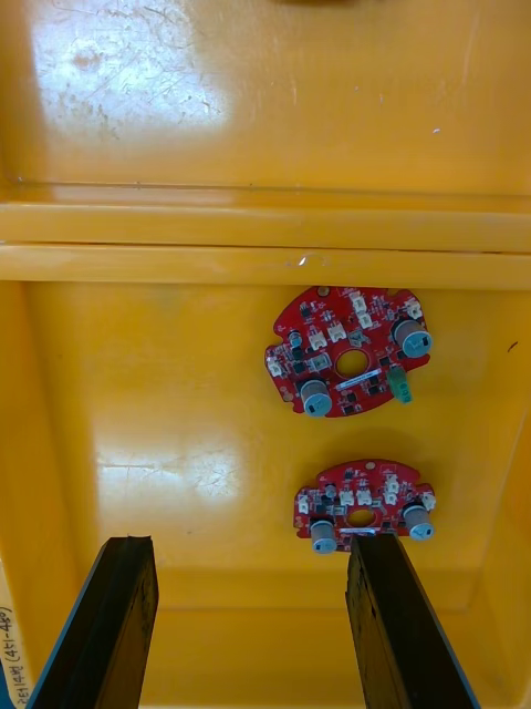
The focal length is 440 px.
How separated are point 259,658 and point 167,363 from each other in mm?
223

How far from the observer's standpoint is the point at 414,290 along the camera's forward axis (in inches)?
9.51

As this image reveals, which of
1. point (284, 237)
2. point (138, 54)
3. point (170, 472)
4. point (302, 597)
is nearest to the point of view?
point (284, 237)

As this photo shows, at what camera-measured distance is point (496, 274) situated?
17.5 centimetres

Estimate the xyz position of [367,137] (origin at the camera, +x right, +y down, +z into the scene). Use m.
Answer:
(0.056, -0.103, 0.216)

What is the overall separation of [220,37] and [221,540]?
0.302 m

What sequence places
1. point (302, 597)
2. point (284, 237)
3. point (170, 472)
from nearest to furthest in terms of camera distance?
1. point (284, 237)
2. point (170, 472)
3. point (302, 597)

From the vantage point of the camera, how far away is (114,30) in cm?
19.9

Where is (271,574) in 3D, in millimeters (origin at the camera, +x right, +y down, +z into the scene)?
(12, 170, 320)

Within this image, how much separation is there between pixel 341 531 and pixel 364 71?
27.2cm

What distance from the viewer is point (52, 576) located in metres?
0.283

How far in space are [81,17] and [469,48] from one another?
0.181 meters

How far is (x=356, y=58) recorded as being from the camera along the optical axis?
0.667 ft

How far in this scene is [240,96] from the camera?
209 millimetres

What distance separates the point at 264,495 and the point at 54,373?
0.156m

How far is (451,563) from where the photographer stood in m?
0.318

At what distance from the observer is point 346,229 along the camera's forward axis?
0.169 meters

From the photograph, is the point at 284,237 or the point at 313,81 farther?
the point at 313,81

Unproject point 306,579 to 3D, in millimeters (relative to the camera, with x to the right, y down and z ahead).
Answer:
(39, 176, 322)

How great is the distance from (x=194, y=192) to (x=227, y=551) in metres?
0.244

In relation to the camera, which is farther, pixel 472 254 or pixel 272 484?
pixel 272 484

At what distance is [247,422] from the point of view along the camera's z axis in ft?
0.894
